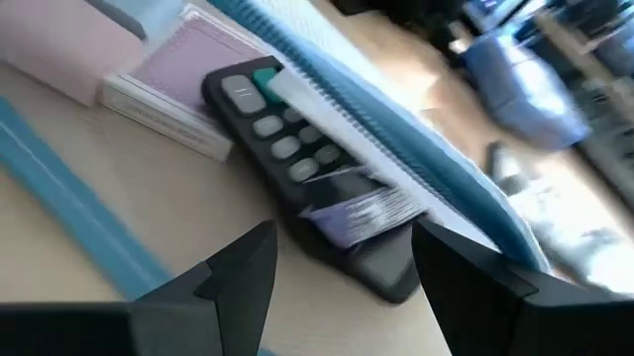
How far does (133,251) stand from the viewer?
0.133 meters

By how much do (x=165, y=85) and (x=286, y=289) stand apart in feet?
0.427

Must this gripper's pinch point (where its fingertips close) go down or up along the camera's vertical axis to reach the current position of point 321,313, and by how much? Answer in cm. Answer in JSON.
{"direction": "down", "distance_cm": 4.8}

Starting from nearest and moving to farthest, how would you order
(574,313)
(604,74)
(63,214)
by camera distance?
(574,313)
(63,214)
(604,74)

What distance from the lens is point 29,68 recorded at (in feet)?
0.505

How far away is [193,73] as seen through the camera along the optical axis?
196mm

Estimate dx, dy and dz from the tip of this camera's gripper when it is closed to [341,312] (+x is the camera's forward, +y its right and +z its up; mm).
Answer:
(53, 1, -50)

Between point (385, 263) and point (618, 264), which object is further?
point (618, 264)

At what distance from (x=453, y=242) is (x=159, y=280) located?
115 mm

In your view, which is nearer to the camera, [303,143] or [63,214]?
[63,214]

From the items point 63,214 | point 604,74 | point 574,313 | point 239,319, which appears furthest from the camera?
point 604,74

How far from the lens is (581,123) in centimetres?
41.5

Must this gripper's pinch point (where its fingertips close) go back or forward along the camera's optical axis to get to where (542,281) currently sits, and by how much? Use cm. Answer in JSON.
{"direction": "back", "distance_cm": 4.6}

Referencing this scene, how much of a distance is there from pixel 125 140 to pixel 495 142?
0.350 meters

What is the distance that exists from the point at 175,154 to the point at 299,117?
2.75 inches

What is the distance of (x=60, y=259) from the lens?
0.120 meters

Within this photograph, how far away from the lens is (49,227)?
12.3cm

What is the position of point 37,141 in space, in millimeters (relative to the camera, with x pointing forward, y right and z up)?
(138, -122, 16)

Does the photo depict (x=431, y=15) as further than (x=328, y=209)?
Yes

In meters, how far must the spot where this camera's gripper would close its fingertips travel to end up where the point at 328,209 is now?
0.044

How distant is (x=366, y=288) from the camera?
177 mm

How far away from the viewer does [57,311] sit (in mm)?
34

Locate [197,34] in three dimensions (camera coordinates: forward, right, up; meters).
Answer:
(0.218, -0.082, 0.099)

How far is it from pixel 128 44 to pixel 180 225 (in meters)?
0.117

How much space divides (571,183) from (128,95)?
0.487 m

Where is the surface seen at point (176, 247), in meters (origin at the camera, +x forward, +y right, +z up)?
(0.142, -0.063, -0.031)

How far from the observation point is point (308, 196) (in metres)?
0.155
